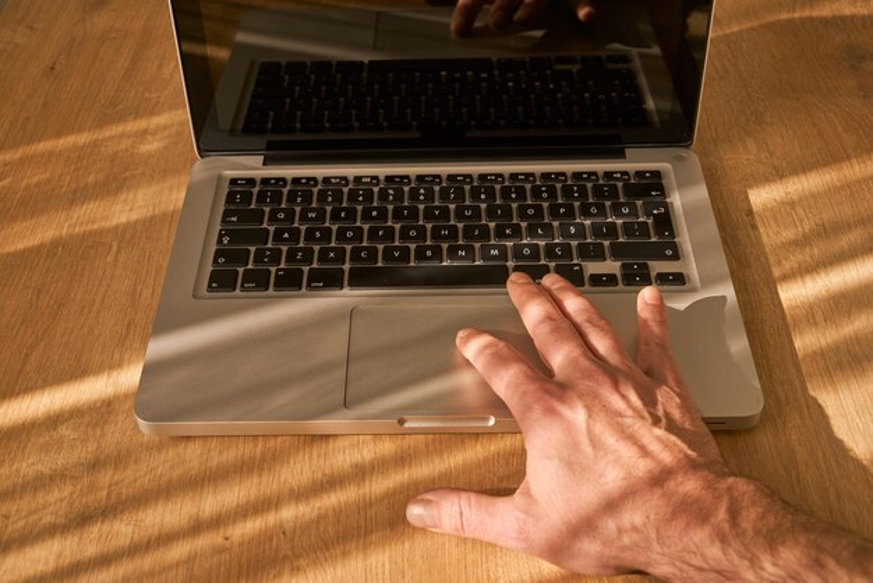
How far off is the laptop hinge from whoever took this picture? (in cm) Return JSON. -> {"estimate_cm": 89.4}
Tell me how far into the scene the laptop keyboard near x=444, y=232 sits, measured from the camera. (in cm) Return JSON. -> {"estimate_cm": 85.3}
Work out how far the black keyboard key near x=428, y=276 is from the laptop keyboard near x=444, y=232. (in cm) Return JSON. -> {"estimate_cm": 3.6}
